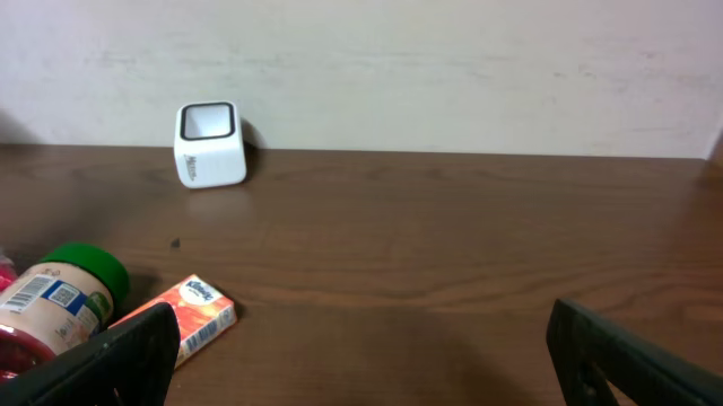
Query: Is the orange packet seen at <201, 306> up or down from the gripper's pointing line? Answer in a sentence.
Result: For pointing at the orange packet seen at <201, 306>, the required vertical shift in gripper coordinates is down.
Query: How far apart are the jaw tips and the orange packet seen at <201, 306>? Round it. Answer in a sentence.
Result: Measured from the fingertips, the orange packet seen at <201, 306> is 23 cm away.
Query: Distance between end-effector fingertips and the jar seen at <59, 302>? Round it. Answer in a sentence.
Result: The gap from the gripper tips to the jar seen at <59, 302> is around 25 cm.
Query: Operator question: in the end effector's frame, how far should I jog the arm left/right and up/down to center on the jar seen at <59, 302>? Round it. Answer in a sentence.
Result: To center the jar seen at <59, 302> on the tool axis, the gripper moves 20 cm to the left and 9 cm down.
